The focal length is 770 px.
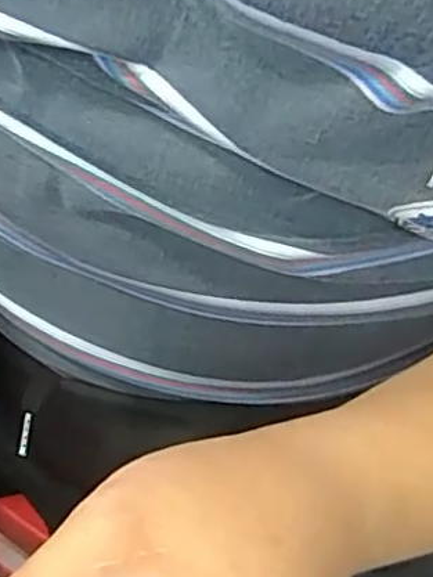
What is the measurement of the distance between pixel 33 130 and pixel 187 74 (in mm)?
62

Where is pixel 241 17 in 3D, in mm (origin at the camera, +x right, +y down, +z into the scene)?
(6, -72, 225)

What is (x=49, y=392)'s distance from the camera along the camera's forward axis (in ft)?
1.14

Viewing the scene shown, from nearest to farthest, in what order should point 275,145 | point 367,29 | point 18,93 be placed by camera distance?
point 367,29 → point 275,145 → point 18,93

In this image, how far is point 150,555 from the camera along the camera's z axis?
175mm

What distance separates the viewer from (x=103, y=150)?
11.01 inches

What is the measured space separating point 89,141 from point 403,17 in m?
0.12

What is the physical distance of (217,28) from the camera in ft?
0.80

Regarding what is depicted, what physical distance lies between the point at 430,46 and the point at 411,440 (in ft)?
0.34

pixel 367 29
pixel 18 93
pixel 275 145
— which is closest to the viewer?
pixel 367 29

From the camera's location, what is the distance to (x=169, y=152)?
27.4cm

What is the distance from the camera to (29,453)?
0.34 m

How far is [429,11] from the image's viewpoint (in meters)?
0.20

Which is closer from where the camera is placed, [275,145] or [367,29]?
[367,29]

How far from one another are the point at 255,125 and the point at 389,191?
0.04 meters

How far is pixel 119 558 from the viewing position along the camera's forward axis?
0.571ft

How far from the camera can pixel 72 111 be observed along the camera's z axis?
27.8 cm

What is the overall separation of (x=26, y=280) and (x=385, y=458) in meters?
0.17

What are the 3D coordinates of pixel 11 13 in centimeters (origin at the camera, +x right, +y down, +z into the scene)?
(-6.6, -8.7, 25.7)

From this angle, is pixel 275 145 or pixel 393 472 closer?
pixel 393 472

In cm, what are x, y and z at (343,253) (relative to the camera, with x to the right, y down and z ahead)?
(4.3, -1.1, 28.2)

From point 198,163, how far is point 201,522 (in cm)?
13.4
